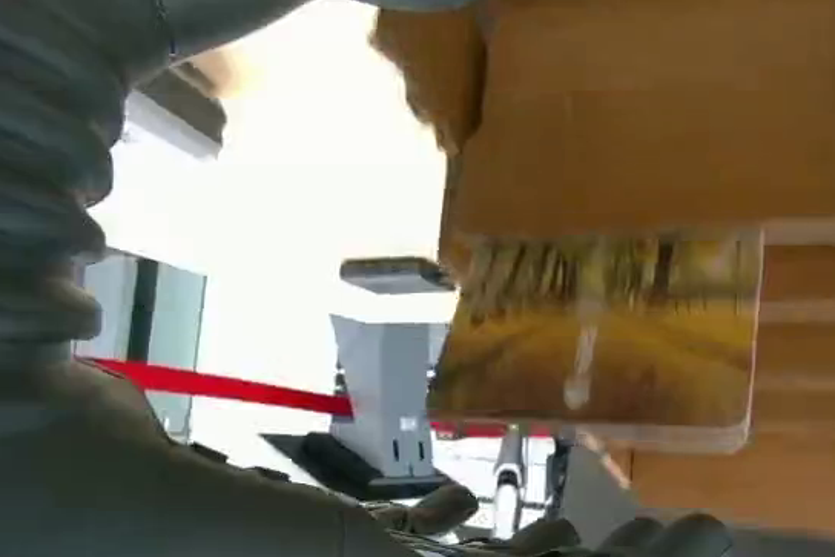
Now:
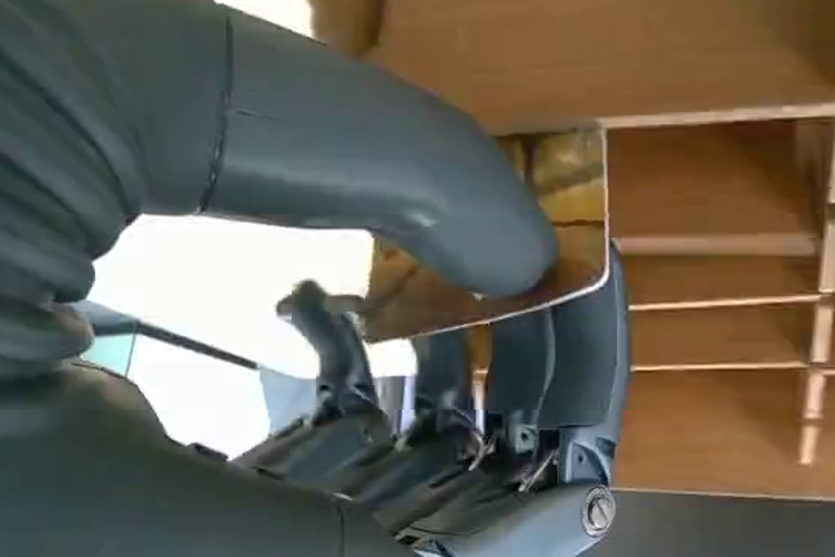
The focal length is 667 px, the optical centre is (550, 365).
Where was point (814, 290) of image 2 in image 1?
out of view
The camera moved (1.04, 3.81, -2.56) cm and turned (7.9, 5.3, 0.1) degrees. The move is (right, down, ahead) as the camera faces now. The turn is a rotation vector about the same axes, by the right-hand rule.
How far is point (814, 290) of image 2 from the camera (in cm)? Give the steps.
Same point in image 1: out of view, so can't triangulate
Depth by eye ≈ 16.2 cm
